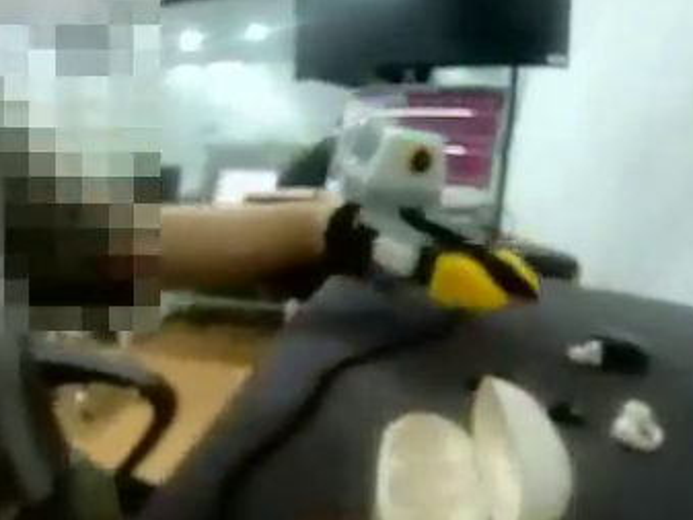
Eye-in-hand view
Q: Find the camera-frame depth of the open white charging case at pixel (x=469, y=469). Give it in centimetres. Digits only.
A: 10.6
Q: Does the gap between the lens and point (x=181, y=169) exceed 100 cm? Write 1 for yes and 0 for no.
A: 1
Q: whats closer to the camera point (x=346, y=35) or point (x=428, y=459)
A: point (x=428, y=459)
